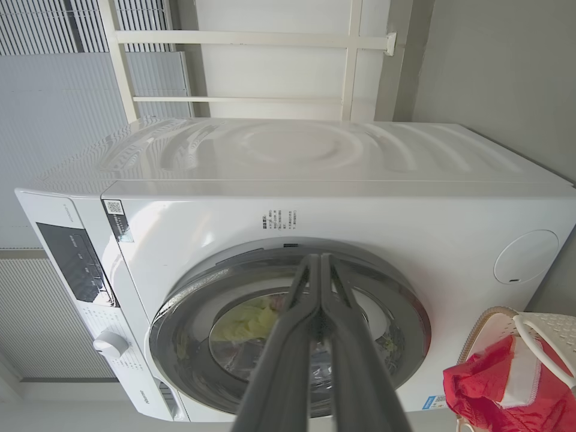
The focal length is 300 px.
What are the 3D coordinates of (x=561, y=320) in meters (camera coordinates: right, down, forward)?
(0.348, 0.133, 0.340)

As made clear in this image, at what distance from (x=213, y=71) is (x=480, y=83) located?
2.735 ft

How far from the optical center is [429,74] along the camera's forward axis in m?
0.877

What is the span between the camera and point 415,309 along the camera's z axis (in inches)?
15.96

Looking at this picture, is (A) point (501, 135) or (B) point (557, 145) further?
(A) point (501, 135)

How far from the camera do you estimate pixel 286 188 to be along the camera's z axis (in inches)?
14.60

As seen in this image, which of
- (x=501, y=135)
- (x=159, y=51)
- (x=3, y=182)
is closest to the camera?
(x=501, y=135)

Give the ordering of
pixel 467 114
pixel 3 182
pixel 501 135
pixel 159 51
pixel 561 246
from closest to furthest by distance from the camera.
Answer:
pixel 561 246
pixel 501 135
pixel 467 114
pixel 159 51
pixel 3 182

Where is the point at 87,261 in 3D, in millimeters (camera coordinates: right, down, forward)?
(-278, 64, 426)

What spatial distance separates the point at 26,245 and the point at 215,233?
5.044 ft

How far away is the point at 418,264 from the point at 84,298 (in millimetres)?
498

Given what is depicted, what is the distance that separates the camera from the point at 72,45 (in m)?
1.022

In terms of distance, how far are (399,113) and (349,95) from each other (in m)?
0.190

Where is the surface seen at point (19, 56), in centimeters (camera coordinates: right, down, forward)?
(-92.1, -54.7, 102.9)

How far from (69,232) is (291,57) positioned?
88.7 centimetres

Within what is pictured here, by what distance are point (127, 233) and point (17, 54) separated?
3.688 feet

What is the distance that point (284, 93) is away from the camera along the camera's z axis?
1.079 m

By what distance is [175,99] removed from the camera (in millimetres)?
1048

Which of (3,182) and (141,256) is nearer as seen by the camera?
(141,256)

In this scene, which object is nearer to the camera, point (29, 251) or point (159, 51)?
point (159, 51)

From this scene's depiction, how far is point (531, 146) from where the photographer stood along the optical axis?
480 mm

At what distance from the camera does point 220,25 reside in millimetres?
965

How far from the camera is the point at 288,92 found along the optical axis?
1077 mm
